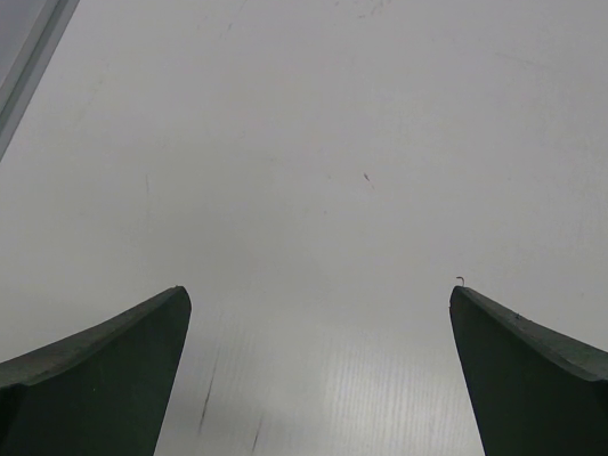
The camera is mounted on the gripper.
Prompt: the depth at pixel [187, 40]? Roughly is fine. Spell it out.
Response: four hundred twenty-six millimetres

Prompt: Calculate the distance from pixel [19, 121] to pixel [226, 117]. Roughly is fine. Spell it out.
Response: one hundred seventy-one millimetres

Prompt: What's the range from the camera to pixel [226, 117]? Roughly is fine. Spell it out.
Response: four hundred four millimetres

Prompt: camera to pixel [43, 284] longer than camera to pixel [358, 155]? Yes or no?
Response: no

